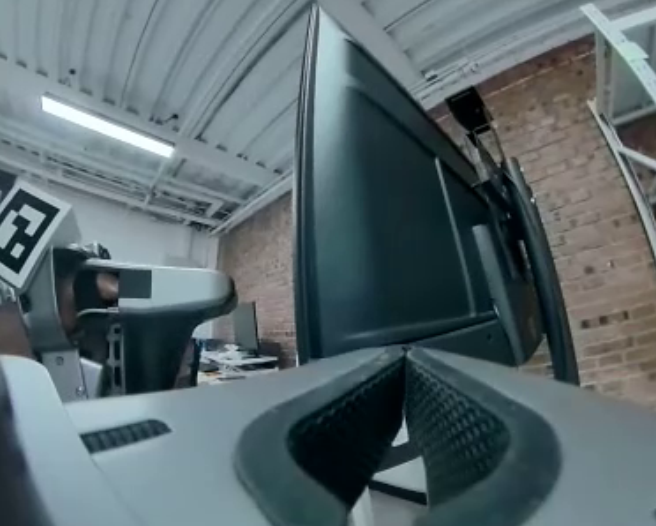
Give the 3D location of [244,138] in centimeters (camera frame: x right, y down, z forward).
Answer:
(-88.9, -120.8, 255.9)

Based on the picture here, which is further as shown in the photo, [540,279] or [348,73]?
[540,279]

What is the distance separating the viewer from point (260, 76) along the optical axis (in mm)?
1808

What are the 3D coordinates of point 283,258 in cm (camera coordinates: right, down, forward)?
(-43.9, -4.0, 268.6)

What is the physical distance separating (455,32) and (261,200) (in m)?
2.535

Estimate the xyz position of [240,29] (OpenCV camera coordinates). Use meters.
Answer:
(-0.676, -1.472, 1.397)

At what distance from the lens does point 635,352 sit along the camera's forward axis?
61.8 cm

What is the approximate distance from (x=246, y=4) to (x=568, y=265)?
2308mm

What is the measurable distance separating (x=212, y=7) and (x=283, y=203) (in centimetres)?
189.0

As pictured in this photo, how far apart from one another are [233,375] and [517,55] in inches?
115.89

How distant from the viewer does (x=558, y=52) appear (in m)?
0.859

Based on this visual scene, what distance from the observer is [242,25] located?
4.496 feet

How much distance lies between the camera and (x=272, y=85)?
1.897 m

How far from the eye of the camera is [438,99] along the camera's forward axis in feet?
4.881

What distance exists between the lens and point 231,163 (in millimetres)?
2809

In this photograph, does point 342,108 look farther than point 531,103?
No

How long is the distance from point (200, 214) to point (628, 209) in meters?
4.628

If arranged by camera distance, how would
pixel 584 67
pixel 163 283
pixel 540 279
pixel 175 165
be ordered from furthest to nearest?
pixel 175 165 > pixel 584 67 > pixel 540 279 > pixel 163 283

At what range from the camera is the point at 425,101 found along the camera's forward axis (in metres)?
1.520

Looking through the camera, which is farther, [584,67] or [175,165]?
[175,165]

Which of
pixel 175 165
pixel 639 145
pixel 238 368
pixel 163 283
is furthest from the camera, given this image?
pixel 175 165

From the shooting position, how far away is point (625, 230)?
67.3 centimetres

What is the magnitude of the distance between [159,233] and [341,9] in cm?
390.3
